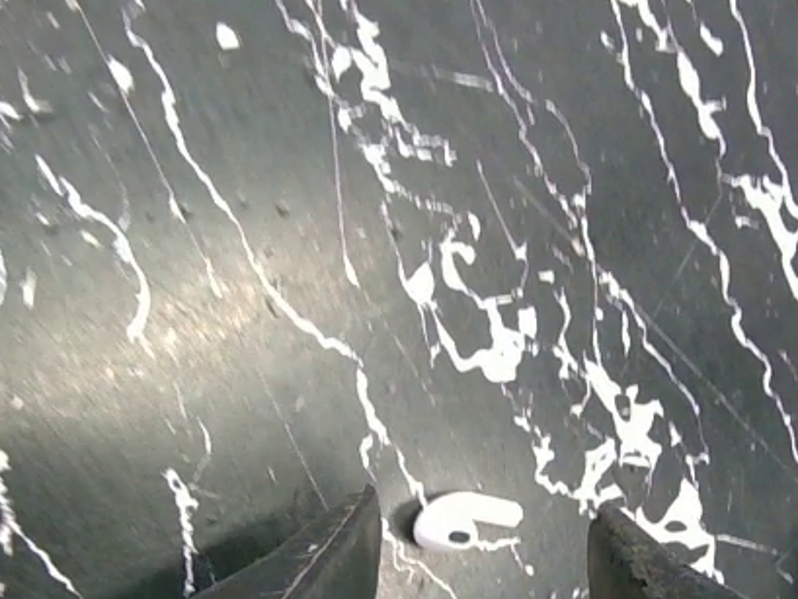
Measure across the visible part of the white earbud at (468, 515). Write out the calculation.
Physical size ≈ 1.5 cm
Edges: (468, 492), (468, 547)
Size in pixels = 547 − 492 = 55 px
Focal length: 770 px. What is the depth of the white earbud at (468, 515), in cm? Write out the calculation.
Depth = focal length × physical size ÷ size in pixels = 770 × 1.5 ÷ 55 = 21.0 cm
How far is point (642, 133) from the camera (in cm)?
24.3
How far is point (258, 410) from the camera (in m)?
0.179
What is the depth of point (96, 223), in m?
0.163
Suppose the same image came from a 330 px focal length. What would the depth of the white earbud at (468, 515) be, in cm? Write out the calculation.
Depth = focal length × physical size ÷ size in pixels = 330 × 1.5 ÷ 55 = 9.0 cm
